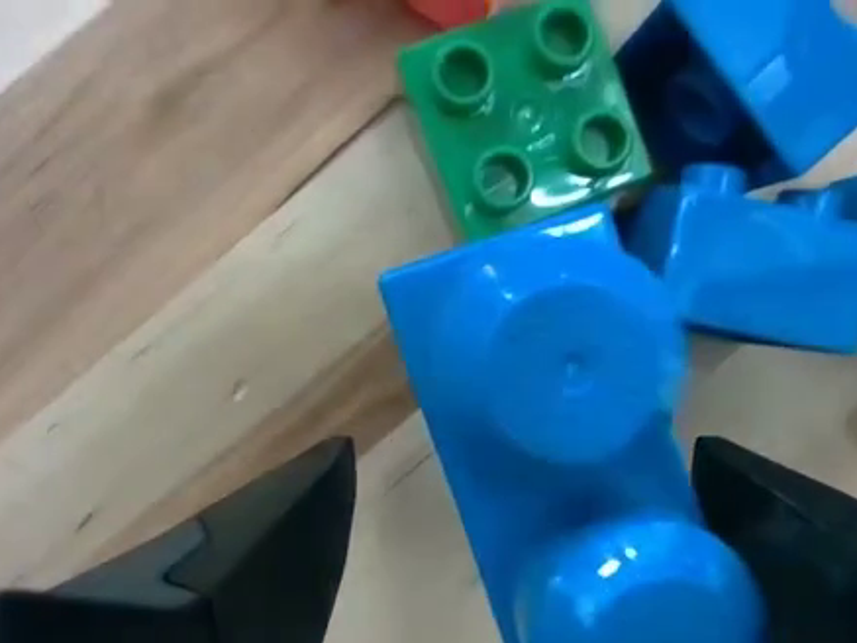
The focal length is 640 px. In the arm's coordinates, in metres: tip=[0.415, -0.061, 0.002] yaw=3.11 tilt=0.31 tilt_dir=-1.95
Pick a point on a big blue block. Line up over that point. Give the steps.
Big blue block: at (557, 442)
Spot straight below the gripper: (531, 469)
Gap right in the picture: about -0.005 m, ignoring height (the point only appears right of the landing spot because of the viewpoint)
Gap up in the picture: about 0.013 m
Picture right, in the arm's axes = (cos(yaw), sin(yaw)) = (cos(3.11), sin(3.11)) = (-1.000, 0.032)
Picture up, in the arm's axes = (-sin(yaw), cos(yaw)) = (-0.032, -1.000)
Move = gap right * picture right + gap up * picture up = -0.005 * (-1.000, 0.032) + 0.013 * (-0.032, -1.000) = (0.005, -0.013) m
Goal = tip + move = (0.415, -0.061) + (0.005, -0.013) = (0.420, -0.074) m
Length of the move = sqrt(0.005^2 + (-0.013)^2) = 0.014 m
Already lined up (within 0.02 m)? 0.014 < 0.02, so yes
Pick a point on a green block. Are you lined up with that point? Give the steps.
Green block: at (522, 106)
Spot straight below the gripper: (531, 469)
Gap right in the picture: about -0.004 m
Gap up in the picture: about 0.056 m
Picture right, in the arm's axes = (cos(yaw), sin(yaw)) = (cos(3.11), sin(3.11)) = (-1.000, 0.032)
Picture up, in the arm's axes = (-sin(yaw), cos(yaw)) = (-0.032, -1.000)
Move = gap right * picture right + gap up * picture up = -0.004 * (-1.000, 0.032) + 0.056 * (-0.032, -1.000) = (0.002, -0.056) m
Goal = tip + move = (0.415, -0.061) + (0.002, -0.056) = (0.417, -0.117) m
Length of the move = sqrt(0.002^2 + (-0.056)^2) = 0.056 m
Lined up (within 0.02 m)? 0.056 >= 0.02, so no
